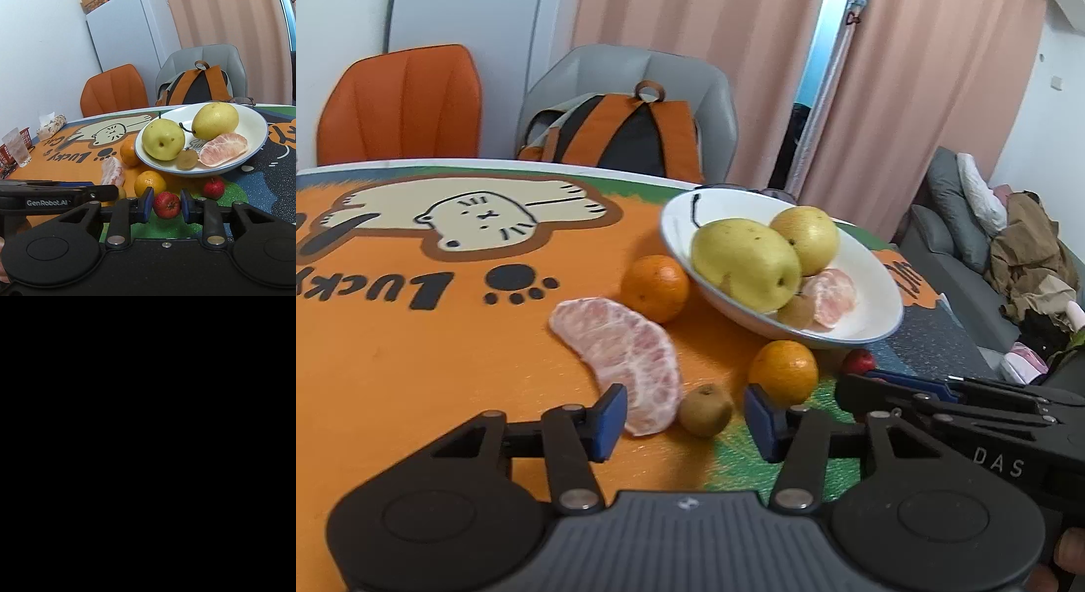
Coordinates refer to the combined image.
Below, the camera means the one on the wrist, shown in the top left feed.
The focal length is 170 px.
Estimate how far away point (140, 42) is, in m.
0.95
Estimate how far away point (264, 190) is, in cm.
17.3
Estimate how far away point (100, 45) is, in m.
1.03
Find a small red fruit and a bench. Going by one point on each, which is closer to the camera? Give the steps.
Small red fruit: pixel (167, 205), depth: about 12.2 cm
Bench: pixel (287, 182), depth: about 17.0 cm
Compare the depths: 12.2 < 17.0
Closer to the camera: small red fruit
